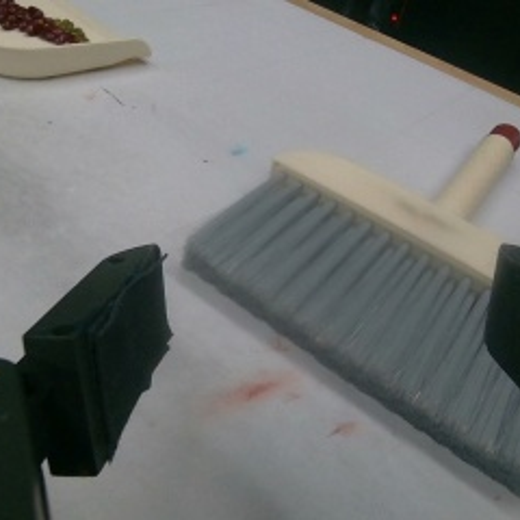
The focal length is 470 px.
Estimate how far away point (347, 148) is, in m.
0.29
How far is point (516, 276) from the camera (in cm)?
9.0
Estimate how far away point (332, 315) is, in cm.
17.4
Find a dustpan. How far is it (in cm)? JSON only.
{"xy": [14, 55], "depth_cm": 26.3}
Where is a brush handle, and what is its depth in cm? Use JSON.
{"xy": [473, 180], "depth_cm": 26.1}
